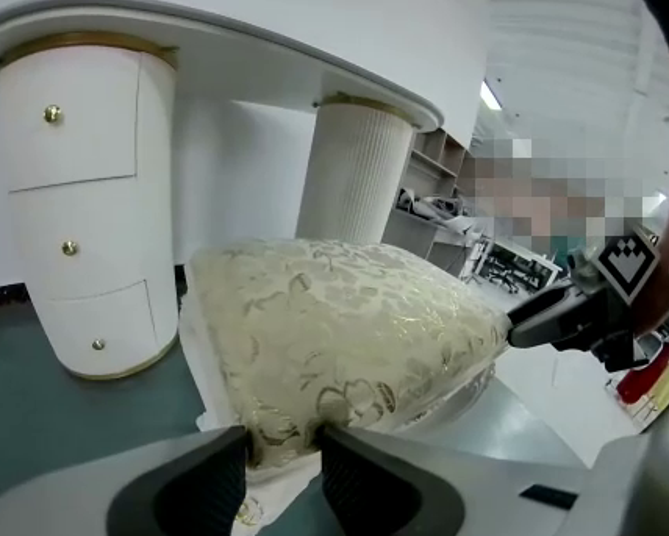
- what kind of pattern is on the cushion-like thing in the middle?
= shiny gold leafy swirls
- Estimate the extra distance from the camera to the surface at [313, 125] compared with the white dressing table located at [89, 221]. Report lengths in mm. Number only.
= 711
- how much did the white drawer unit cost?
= Can't tell the cost from a photo.
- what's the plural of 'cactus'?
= cacti or cactuses
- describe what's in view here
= A gripper is at a cream and gold patterned cushion-like item, with a white table and drawers behind it and a cluttered room off to the right.
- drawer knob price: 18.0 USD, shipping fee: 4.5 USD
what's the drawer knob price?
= The drawer knob price is 18.0 USD.
